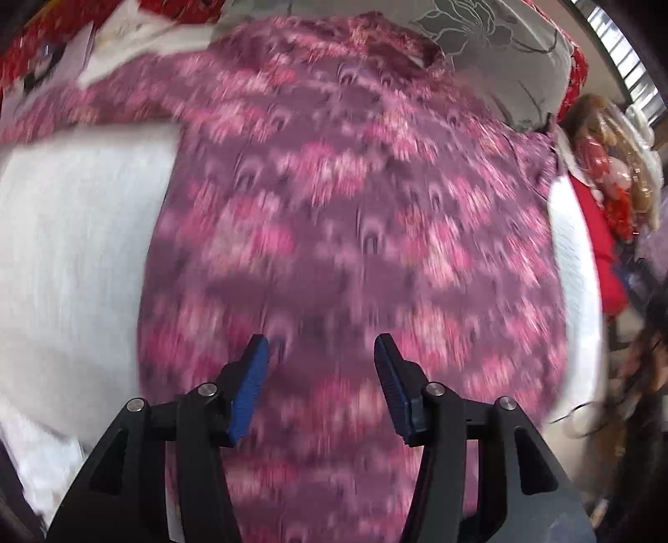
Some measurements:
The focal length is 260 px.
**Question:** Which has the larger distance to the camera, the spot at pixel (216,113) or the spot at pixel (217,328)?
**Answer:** the spot at pixel (216,113)

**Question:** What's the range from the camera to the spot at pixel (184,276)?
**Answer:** about 13.0 cm

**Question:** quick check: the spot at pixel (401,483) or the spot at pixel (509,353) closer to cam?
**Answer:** the spot at pixel (401,483)

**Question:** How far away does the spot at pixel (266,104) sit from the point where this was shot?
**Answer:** about 18.4 cm

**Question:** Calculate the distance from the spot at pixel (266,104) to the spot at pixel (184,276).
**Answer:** about 16.1 cm

